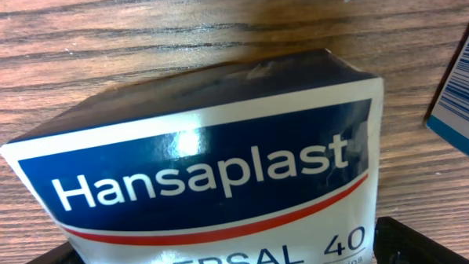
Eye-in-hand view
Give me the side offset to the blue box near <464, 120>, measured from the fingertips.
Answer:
Right by 2.4 in.
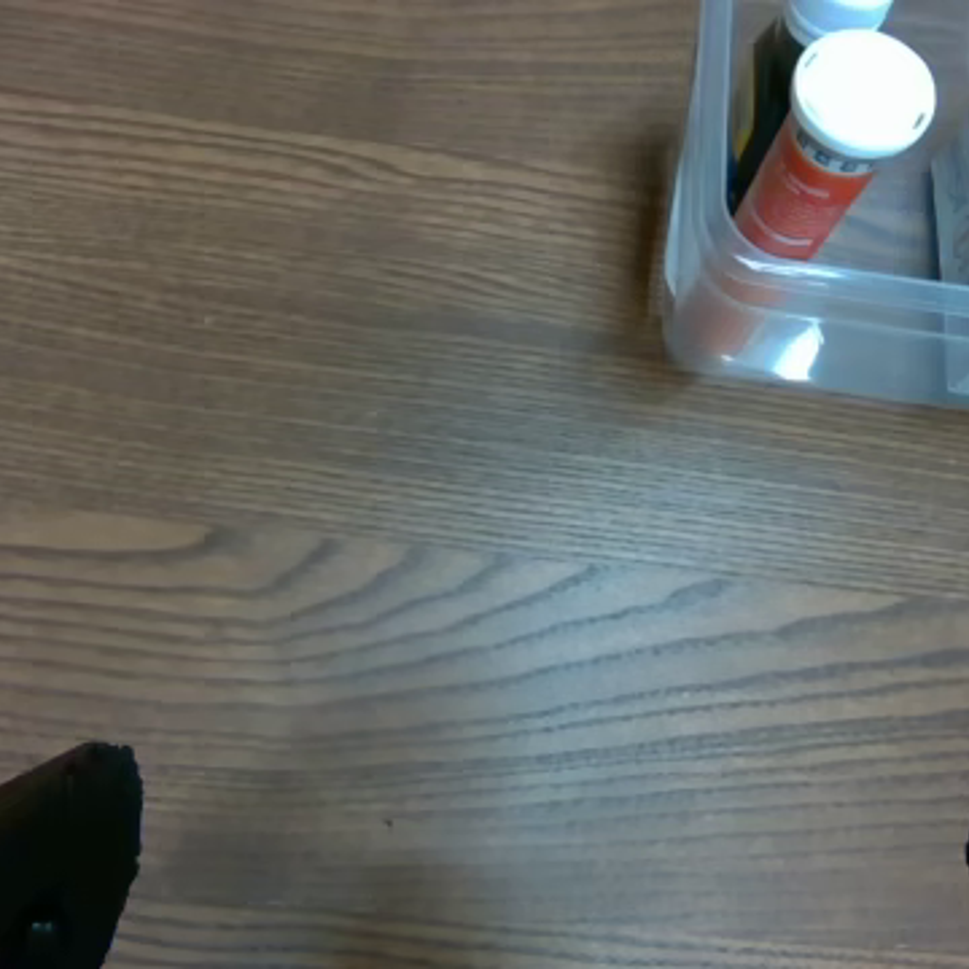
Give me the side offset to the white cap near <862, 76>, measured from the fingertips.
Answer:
Right by 2.9 in.
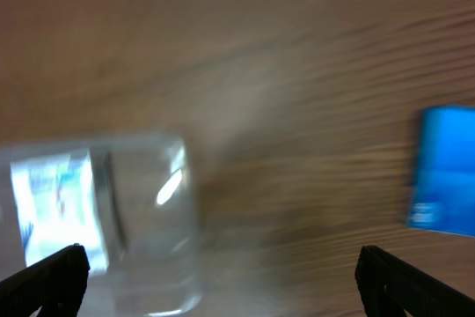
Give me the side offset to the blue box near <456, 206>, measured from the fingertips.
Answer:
Right by 8.4 in.
